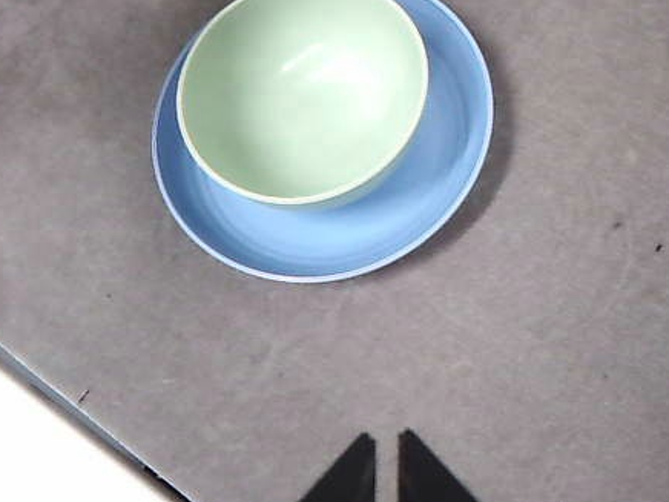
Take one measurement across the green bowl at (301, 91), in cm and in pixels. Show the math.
True size ≈ 13.8 cm
Opposite edges: (178, 90), (425, 90)
Size in pixels = 425 - 178 = 247 px
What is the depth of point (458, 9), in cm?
45.8
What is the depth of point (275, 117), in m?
0.435
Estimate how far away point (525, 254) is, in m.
0.400
